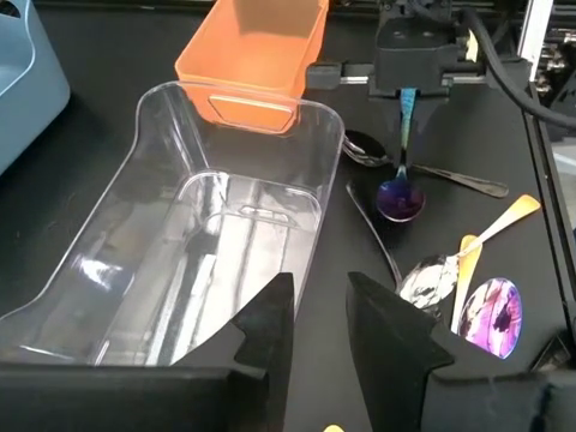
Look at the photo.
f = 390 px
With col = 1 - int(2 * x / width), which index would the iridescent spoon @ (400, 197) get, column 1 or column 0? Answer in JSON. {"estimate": "column 0"}
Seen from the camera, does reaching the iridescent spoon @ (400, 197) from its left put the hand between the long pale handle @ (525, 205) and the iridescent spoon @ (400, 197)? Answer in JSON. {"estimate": "no"}
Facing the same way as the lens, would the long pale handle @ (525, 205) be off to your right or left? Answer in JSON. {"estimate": "right"}
